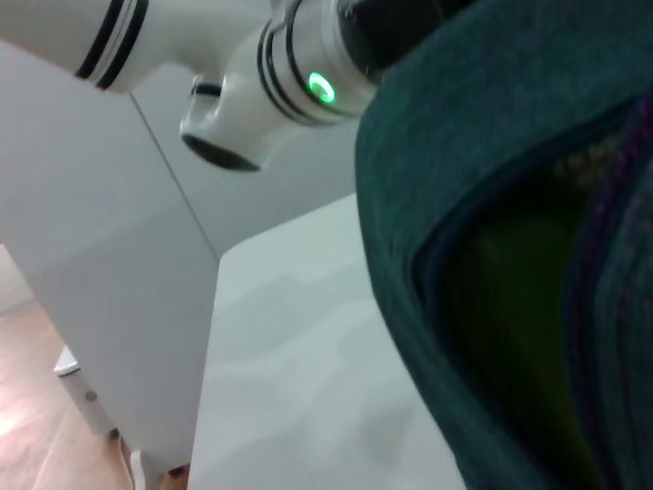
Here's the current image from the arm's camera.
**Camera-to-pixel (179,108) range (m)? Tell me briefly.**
The scene depth at pixel (179,108) is 1.44 m.

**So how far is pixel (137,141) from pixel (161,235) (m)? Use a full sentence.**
In the real scene, pixel (137,141) and pixel (161,235) are separated by 0.19 m, point to point.

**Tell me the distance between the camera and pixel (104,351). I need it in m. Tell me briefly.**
The depth of pixel (104,351) is 1.62 m.

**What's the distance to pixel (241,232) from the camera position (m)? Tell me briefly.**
Measured from the camera, pixel (241,232) is 1.53 m away.

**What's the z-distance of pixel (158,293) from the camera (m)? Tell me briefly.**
The camera sees pixel (158,293) at a depth of 1.58 m.

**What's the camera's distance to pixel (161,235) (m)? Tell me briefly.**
Pixel (161,235) has a depth from the camera of 1.53 m.

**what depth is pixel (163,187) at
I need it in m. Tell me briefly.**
The distance from the camera to pixel (163,187) is 1.50 m.

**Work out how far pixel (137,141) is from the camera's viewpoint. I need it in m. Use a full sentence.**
In this image, the depth of pixel (137,141) is roughly 1.46 m.

